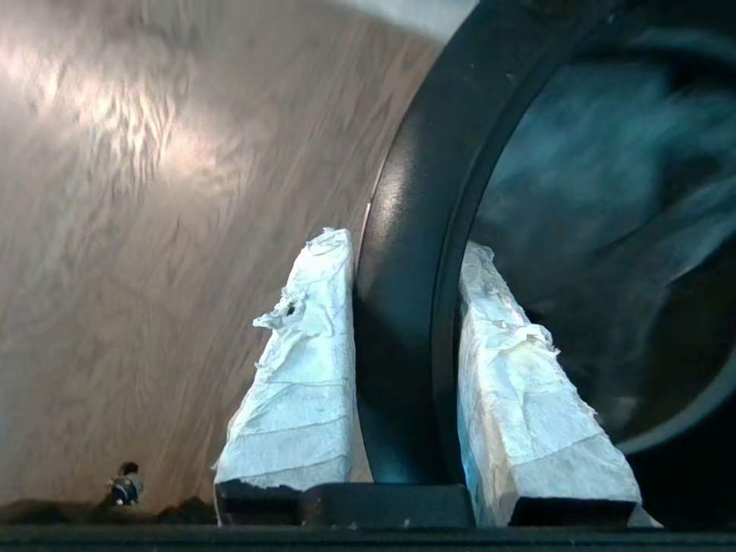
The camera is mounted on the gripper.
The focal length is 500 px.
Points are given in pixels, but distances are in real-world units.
<question>Between the spot at pixel x=188, y=73 and the spot at pixel x=45, y=208, what's the distance? Roughly is fine.</question>
<answer>281 millimeters</answer>
<question>How far from the camera would you say the spot at pixel x=263, y=27 is? Roughly is fine.</question>
<answer>621 millimeters</answer>
<question>What's the camera's distance to the spot at pixel x=45, y=208? Roughly is fine.</question>
<answer>682 millimeters</answer>
<question>Tell me how far into the scene the spot at pixel x=47, y=141 sits, measured from the camera. Roughly is fine.</question>
<answer>685 millimeters</answer>
<question>Guess how far the spot at pixel x=273, y=127 is from the lens. Roughly is fine.</question>
<answer>613 millimeters</answer>
<question>From this vantage point, how far off is the spot at pixel x=41, y=70? Roughly is fine.</question>
<answer>692 millimeters</answer>
<question>How far does the camera sit from the spot at pixel x=188, y=73? Roughly is fine.</question>
<answer>641 millimeters</answer>
